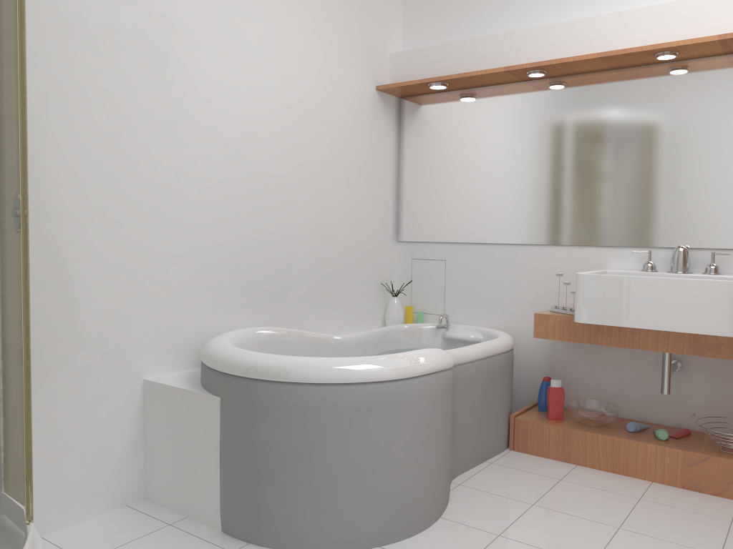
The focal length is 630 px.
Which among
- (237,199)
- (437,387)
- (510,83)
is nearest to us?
(437,387)

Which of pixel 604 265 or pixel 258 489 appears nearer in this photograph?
pixel 258 489

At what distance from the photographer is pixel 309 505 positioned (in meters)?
2.13

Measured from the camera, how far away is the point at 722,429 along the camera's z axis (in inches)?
117

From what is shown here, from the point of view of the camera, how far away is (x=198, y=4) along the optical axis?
2.65m

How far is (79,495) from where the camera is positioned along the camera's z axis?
233 centimetres

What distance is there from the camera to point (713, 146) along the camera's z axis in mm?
2939

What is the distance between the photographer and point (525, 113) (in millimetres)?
3461

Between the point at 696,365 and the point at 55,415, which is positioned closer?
the point at 55,415

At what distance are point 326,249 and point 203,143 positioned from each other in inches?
37.4

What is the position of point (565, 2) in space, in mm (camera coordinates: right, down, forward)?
(1039, -1424, 3319)

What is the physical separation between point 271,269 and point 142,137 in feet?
2.94

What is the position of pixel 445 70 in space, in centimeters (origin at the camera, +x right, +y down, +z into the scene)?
(45, -115, 359)

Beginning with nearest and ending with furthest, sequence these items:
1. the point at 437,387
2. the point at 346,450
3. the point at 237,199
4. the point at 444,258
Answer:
the point at 346,450 → the point at 437,387 → the point at 237,199 → the point at 444,258

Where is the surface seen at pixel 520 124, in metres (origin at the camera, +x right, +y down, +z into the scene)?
(0.84, -0.82, 3.48)

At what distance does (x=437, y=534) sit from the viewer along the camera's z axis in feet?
7.53

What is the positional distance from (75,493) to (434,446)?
4.35ft

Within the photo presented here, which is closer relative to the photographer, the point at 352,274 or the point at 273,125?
the point at 273,125

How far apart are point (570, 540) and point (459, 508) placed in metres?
0.44

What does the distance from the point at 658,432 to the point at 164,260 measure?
231 centimetres

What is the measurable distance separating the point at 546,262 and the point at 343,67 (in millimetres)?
1528

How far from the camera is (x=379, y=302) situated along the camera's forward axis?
385cm

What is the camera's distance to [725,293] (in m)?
2.46
